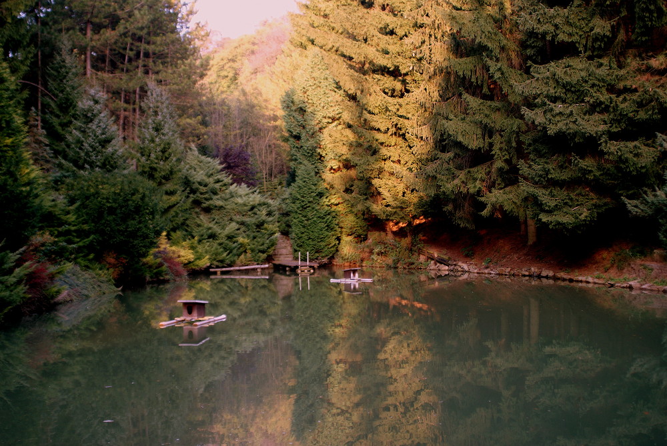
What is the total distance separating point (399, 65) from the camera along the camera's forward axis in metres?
23.6

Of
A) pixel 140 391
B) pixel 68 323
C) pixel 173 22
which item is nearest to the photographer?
pixel 140 391

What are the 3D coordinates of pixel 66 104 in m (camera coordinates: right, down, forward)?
(-10.62, -4.72, 21.17)

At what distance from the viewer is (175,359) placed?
8.45 meters

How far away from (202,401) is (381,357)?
120 inches

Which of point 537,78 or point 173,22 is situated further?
point 173,22

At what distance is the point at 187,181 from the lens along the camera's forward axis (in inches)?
976

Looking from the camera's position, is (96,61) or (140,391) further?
(96,61)

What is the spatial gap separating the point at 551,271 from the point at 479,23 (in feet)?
29.6

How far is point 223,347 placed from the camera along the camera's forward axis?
9.28 metres

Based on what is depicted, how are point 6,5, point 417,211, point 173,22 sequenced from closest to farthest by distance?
point 6,5
point 417,211
point 173,22

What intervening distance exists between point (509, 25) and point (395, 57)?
5.39 m

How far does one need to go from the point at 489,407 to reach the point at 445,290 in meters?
10.5

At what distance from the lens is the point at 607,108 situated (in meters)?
15.6

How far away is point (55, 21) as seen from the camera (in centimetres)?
2228

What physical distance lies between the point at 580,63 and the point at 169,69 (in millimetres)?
20578

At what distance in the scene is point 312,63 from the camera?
2738 centimetres

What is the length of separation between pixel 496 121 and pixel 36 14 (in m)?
18.6

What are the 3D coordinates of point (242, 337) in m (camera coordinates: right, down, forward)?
(-1.74, 2.18, 10.20)

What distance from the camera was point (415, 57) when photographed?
76.8 ft

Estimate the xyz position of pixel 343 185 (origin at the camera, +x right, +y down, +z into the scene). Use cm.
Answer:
(51, -185, 2644)

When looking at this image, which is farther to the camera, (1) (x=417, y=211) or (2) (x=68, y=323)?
(1) (x=417, y=211)

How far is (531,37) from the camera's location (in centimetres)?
1820
